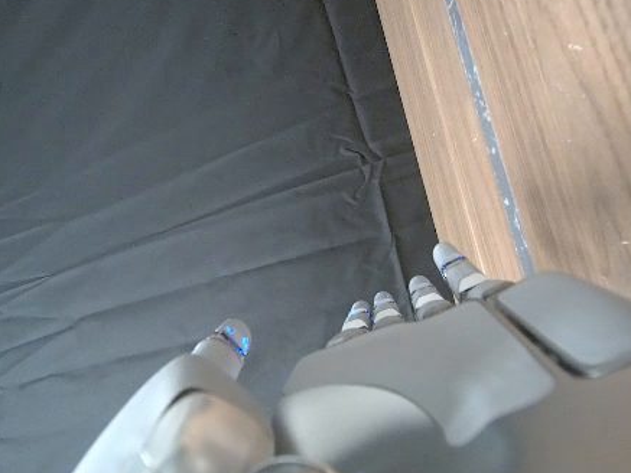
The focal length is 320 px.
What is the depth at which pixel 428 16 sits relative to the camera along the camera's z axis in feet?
1.045

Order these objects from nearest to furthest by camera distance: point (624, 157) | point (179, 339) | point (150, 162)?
point (624, 157)
point (179, 339)
point (150, 162)

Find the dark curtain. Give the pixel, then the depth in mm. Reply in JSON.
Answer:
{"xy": [169, 165], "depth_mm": 595}

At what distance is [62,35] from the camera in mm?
701

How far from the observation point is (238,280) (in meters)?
0.534

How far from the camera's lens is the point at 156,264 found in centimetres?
57.1

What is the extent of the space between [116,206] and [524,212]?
0.638 meters

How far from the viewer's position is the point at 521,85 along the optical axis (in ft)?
0.612

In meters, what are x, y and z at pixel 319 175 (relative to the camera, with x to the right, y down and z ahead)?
(0.009, -0.092, 0.530)

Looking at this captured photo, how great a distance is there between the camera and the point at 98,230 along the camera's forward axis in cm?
60.6

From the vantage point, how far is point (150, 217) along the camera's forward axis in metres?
0.587

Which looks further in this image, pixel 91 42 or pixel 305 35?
pixel 91 42

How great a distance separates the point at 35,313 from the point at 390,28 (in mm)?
752

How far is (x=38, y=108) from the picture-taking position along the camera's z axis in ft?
2.247

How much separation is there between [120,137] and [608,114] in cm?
70.5

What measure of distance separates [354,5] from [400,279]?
439 millimetres

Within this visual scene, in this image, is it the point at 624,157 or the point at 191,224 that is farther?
the point at 191,224

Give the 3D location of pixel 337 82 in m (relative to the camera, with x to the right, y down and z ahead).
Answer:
(0.038, -0.237, 0.547)
